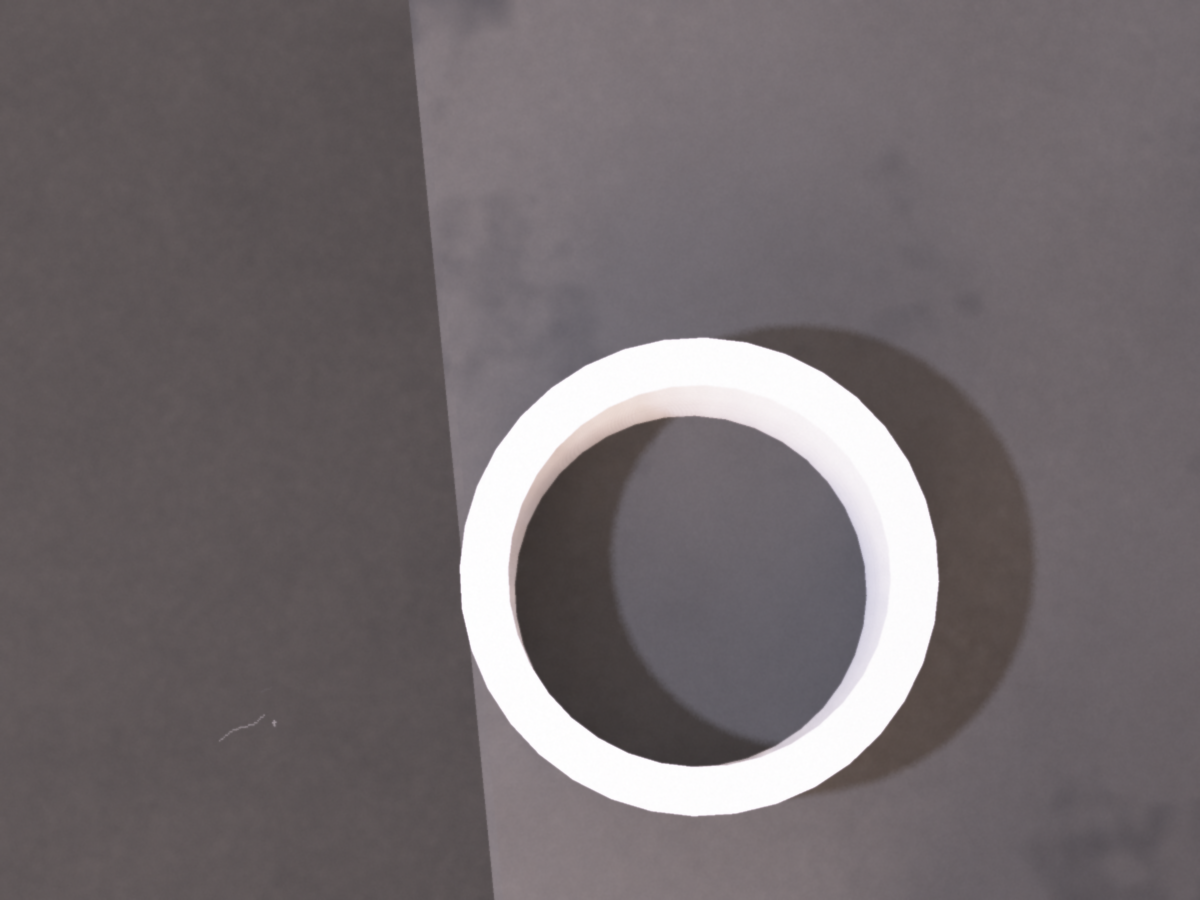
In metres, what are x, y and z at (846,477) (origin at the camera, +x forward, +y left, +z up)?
(0.549, -0.051, -0.006)

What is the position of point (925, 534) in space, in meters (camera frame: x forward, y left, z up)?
(0.527, -0.065, -0.017)

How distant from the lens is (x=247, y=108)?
1.22m

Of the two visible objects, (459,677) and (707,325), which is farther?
(459,677)

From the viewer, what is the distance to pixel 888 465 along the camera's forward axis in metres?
0.53

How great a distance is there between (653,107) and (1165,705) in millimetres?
171

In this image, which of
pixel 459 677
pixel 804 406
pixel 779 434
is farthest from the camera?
pixel 459 677

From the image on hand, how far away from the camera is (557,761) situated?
0.52 m

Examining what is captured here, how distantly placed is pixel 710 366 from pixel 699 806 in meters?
0.09

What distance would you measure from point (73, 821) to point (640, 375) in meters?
0.72

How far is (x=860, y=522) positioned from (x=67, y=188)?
2.405 ft

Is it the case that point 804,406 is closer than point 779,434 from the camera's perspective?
Yes

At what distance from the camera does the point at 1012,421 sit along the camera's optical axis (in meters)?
0.58

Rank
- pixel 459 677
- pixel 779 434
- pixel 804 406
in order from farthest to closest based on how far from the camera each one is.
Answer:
pixel 459 677, pixel 779 434, pixel 804 406

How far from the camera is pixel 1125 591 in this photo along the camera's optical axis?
0.57m

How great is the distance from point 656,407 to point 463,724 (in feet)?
2.13

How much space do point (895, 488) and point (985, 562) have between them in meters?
0.06

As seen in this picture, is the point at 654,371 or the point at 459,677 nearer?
the point at 654,371

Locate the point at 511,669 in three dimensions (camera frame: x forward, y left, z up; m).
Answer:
(0.524, 0.017, -0.043)

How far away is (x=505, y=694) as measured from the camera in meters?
0.52

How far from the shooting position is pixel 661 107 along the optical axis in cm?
58.7

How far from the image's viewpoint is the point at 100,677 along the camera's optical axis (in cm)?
119.2

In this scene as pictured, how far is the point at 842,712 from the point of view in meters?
0.52
